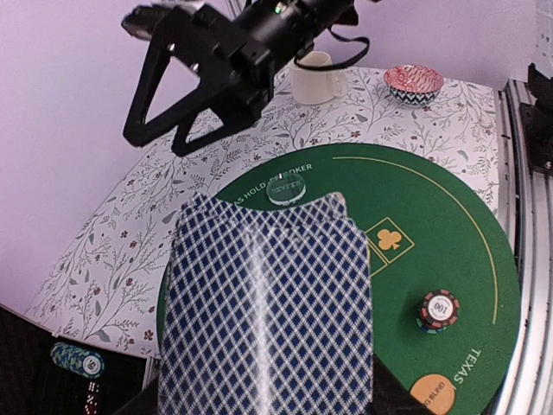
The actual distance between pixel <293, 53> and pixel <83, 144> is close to 50.5 centimeters.
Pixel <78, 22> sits 40.9 centimeters from the camera.
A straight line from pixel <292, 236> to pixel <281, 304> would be 2.2 centimeters long.
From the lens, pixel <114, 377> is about 30.5 centimeters away.
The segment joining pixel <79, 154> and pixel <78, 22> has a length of 27.0 centimeters.
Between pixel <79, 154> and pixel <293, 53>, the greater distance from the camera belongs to pixel <79, 154>.
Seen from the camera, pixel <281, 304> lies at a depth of 7.5 centimeters.
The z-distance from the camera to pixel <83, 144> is 50.5 centimeters.
